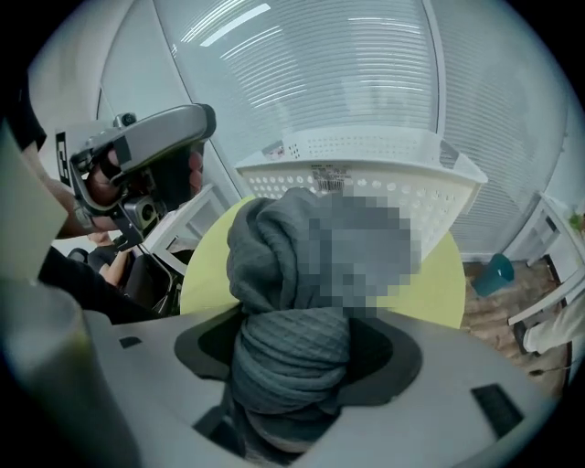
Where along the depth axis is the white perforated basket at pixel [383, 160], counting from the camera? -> 105 mm
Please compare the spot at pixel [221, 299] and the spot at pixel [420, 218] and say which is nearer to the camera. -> The spot at pixel [420, 218]
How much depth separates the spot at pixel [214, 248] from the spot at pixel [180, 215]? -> 241 mm
